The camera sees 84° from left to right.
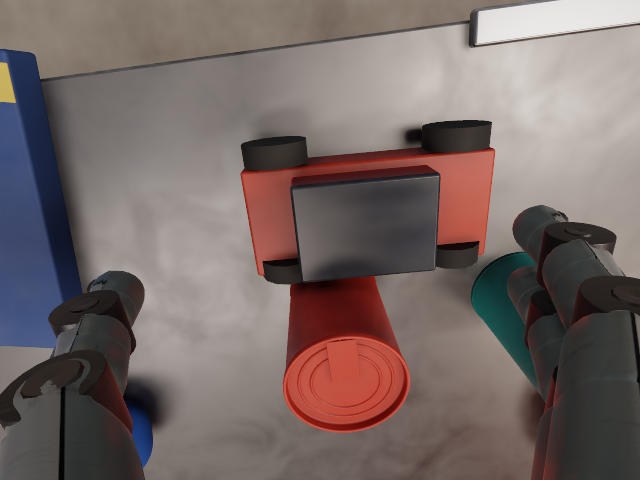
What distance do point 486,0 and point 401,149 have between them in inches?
38.37

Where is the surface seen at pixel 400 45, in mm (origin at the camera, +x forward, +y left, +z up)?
(192, -44, 106)

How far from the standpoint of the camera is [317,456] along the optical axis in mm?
321

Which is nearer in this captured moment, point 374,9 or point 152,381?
point 152,381

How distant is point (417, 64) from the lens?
196 millimetres

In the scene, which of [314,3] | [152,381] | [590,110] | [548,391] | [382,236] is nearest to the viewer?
[548,391]

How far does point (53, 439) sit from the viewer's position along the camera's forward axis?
6.0 centimetres

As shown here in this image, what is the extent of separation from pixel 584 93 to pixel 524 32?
57 mm

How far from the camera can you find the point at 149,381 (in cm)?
27.9

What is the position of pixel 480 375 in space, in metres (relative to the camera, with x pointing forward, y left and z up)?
(0.290, -0.132, -0.111)

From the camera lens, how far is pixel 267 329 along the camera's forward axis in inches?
10.37

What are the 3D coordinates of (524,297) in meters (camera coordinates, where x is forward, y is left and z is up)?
(0.116, -0.067, -0.019)

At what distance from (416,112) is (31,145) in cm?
21.2

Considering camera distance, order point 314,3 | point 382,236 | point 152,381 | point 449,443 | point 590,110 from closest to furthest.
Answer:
point 382,236, point 590,110, point 152,381, point 449,443, point 314,3

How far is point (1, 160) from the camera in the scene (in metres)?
0.187

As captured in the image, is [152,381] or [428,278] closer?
[428,278]

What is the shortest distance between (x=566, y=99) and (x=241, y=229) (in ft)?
0.694

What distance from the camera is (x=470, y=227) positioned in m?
0.208

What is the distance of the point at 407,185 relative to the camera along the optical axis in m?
0.174

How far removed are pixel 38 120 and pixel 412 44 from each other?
8.18 inches

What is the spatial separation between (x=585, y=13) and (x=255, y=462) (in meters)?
0.400

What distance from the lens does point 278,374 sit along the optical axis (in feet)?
0.922

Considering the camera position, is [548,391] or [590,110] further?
[590,110]
